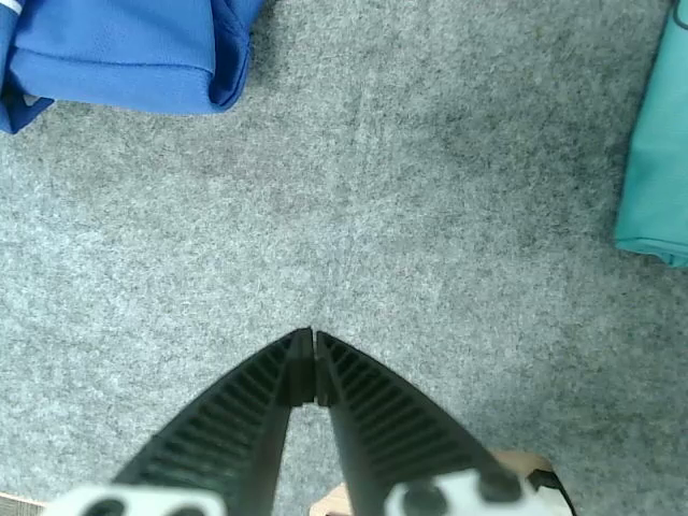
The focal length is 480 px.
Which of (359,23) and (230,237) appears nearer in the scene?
(359,23)

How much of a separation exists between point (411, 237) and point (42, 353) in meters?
0.200

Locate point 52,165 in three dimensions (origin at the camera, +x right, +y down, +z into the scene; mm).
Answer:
(-139, -45, 233)

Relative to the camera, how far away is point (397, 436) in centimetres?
8.5

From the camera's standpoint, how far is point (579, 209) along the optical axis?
0.710 ft

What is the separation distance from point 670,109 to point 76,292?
0.916 feet

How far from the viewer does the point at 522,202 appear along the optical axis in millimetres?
217

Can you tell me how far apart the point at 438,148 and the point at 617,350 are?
127 mm

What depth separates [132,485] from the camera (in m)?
0.073

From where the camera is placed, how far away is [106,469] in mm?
265

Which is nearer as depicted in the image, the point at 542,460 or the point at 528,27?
the point at 528,27

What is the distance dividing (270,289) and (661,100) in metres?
0.185

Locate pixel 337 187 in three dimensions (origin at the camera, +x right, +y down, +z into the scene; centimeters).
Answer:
(-0.2, -3.3, 22.3)

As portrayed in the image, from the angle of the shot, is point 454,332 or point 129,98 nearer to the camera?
point 129,98

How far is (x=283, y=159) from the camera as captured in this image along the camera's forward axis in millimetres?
222

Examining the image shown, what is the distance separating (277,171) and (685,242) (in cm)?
16.7

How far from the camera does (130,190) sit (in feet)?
0.761

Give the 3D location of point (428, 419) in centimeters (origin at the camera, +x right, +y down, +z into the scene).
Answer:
(1.6, 2.9, 8.8)

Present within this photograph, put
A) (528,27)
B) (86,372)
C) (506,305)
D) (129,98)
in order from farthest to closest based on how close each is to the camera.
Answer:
(86,372) → (506,305) → (528,27) → (129,98)

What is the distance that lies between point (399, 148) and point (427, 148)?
1.2 centimetres

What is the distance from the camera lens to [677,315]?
0.732 feet

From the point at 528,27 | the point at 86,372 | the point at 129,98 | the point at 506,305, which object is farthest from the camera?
the point at 86,372

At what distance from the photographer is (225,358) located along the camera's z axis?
0.804 ft
